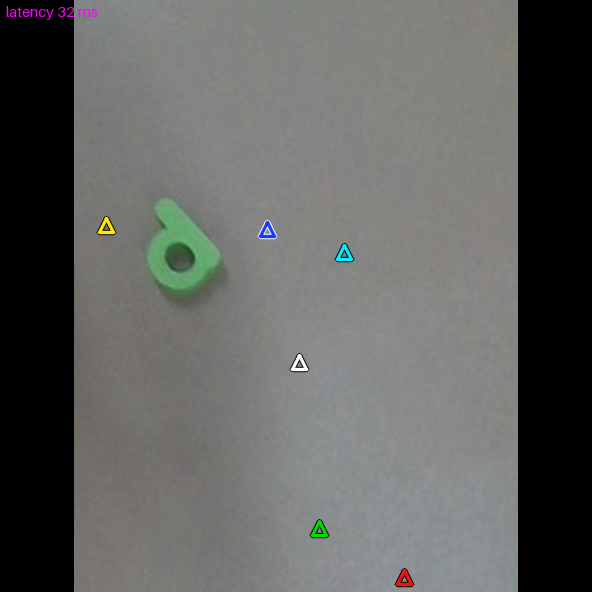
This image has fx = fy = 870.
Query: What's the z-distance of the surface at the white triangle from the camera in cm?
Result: 32.0
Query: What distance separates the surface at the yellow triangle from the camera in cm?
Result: 33.1
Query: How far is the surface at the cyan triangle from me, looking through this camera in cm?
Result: 32.8
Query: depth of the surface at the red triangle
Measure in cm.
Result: 30.4
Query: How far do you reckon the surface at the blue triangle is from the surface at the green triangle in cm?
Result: 11.1
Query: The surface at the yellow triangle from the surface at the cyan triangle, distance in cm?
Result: 9.0
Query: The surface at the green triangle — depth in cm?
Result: 30.7
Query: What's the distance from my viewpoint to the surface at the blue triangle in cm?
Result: 33.0
